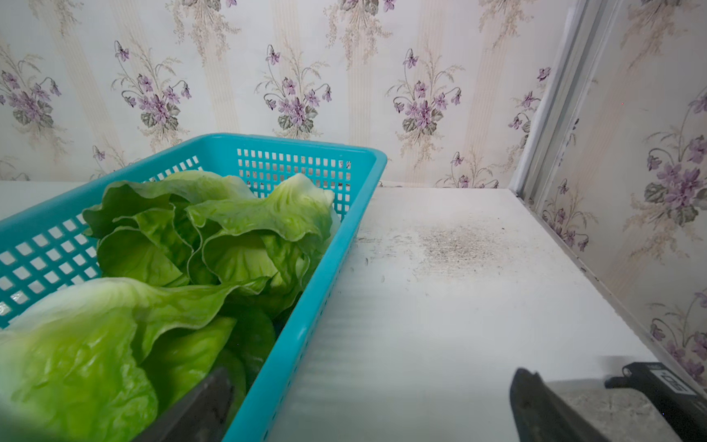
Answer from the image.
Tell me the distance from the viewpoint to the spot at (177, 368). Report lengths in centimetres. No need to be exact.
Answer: It's 15 centimetres away.
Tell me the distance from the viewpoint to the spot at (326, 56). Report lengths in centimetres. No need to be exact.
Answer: It's 46 centimetres away.
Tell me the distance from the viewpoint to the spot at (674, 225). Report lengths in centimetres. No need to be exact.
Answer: It's 28 centimetres away.
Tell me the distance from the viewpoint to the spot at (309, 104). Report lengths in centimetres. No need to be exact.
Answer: It's 50 centimetres away.
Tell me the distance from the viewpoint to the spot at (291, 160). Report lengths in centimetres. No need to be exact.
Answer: It's 38 centimetres away.
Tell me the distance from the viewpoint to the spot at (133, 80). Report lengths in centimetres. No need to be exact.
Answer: It's 48 centimetres away.
